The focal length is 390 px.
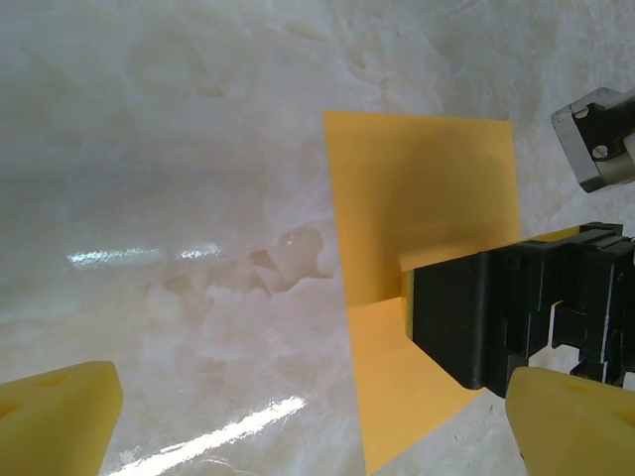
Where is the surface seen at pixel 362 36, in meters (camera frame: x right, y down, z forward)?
(0.027, -0.108, 0.205)

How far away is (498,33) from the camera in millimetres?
292

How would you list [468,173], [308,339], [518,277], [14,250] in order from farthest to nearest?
[468,173] > [308,339] > [518,277] > [14,250]

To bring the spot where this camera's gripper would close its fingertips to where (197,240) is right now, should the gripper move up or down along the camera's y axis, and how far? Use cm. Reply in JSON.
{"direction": "up", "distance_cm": 3.5}

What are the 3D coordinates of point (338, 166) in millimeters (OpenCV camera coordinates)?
(14, -37, 195)

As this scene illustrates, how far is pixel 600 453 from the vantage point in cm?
6.6

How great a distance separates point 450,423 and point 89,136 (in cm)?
25.8

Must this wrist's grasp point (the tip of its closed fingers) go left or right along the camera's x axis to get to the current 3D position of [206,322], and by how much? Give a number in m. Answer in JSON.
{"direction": "left", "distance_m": 0.042}

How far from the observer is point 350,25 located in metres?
0.200

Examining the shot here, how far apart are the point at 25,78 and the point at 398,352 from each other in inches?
8.12

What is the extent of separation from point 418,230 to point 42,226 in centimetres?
18.6

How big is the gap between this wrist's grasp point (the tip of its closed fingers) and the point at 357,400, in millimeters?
122

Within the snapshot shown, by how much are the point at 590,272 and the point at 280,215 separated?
124mm

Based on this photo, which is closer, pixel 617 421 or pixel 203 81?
pixel 617 421

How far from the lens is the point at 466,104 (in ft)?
0.867

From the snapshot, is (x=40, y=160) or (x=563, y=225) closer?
(x=40, y=160)

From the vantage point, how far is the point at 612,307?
141 millimetres

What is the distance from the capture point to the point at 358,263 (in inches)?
8.00

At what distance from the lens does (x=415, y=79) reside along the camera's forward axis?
23.1cm

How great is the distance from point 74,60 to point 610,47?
0.561 m

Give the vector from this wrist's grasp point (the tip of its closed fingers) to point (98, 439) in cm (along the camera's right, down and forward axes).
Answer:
(-4.9, 1.0, -0.7)

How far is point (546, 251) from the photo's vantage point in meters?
0.140

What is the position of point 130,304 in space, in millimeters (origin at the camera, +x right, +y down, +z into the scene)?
(-64, 22, 137)

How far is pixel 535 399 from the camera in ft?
0.275

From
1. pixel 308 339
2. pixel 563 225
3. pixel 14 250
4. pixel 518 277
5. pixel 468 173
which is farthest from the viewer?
pixel 563 225

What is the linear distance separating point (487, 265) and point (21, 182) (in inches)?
6.27
